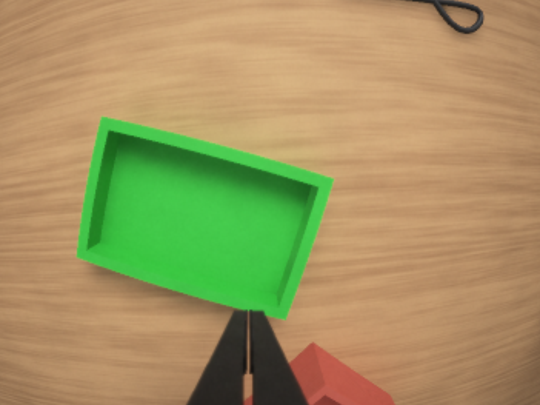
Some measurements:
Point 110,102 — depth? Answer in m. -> 0.175 meters
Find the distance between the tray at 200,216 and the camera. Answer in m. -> 0.186 meters
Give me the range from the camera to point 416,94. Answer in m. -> 0.185 meters
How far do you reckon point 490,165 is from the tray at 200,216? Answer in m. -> 0.207 meters
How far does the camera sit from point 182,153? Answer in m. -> 0.180 meters
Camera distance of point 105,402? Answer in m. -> 0.208 meters
